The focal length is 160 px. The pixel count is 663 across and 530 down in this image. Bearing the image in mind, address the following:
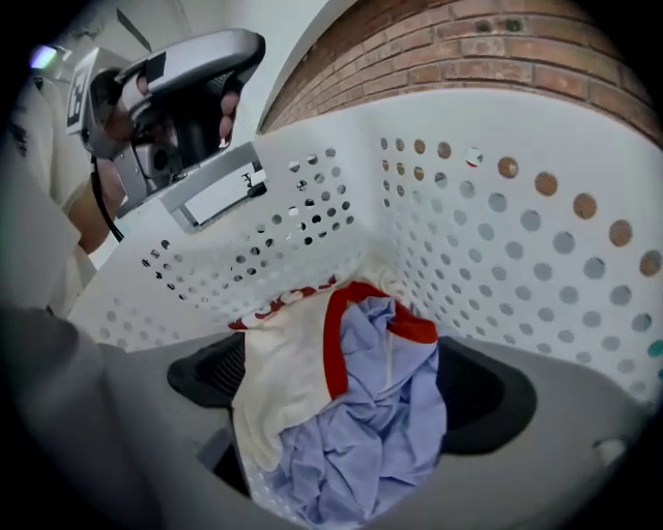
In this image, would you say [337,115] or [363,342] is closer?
[337,115]

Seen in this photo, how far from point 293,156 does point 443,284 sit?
147mm

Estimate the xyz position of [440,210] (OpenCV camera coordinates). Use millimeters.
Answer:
(62, -30, 80)

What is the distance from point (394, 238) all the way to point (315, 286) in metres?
0.097

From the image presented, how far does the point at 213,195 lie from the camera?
9.3 cm

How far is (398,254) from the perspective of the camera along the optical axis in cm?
14.6

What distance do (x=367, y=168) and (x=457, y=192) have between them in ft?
0.255

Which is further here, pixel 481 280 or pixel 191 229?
pixel 191 229

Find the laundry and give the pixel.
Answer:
(363, 436)

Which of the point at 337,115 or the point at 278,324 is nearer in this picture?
the point at 337,115

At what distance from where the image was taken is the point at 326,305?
16.2cm

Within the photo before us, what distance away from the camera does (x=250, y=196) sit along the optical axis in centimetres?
10.5

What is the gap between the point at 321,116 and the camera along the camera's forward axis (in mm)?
91

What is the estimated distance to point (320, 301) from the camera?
0.545ft

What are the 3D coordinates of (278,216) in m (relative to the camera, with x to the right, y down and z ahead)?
(-0.047, -0.036, 0.122)

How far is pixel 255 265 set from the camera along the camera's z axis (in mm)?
136

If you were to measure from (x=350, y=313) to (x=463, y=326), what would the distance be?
0.334 ft

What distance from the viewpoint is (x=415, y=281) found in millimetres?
137
